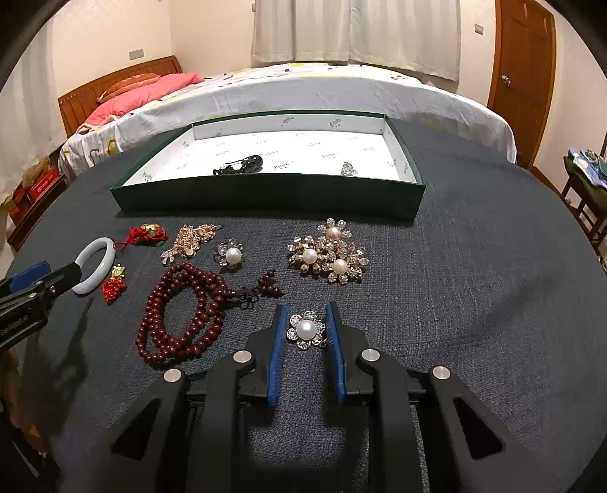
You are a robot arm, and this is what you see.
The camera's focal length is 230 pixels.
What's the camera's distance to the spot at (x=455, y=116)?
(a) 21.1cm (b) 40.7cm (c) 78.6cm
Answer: (b) 40.7cm
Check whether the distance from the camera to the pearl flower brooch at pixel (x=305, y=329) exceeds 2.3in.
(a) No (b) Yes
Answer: (b) Yes
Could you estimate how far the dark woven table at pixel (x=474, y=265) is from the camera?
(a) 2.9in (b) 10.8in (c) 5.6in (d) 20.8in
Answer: (c) 5.6in
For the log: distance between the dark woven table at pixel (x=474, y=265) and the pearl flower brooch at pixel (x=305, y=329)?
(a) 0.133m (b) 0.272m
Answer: (a) 0.133m
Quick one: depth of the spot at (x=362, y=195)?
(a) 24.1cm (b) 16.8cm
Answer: (b) 16.8cm
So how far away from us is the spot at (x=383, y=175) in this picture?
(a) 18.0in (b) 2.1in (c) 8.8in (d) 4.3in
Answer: (c) 8.8in
